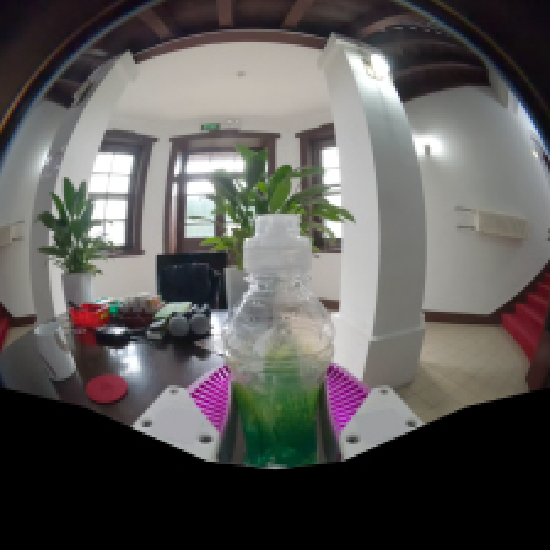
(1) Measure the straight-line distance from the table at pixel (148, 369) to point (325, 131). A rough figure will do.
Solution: About 365 cm.
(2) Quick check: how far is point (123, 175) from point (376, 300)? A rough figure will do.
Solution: About 398 cm.
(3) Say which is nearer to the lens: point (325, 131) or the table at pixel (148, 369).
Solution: The table at pixel (148, 369).
